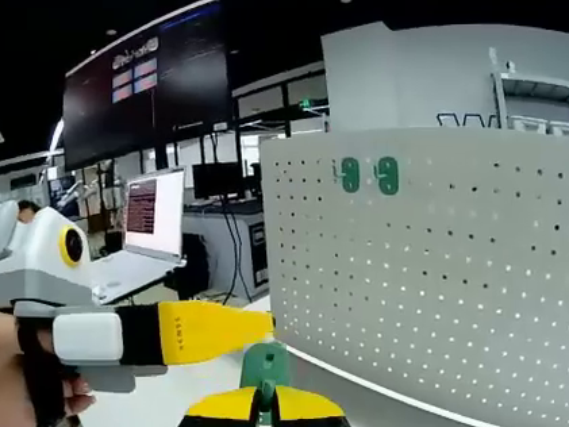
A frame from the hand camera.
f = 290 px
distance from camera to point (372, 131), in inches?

12.9 inches

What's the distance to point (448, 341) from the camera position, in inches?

11.3 inches

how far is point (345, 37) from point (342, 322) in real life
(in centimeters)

315.9 centimeters

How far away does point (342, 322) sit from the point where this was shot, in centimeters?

39.8 centimeters

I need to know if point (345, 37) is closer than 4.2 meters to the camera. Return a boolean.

true

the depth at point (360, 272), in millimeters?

368 millimeters

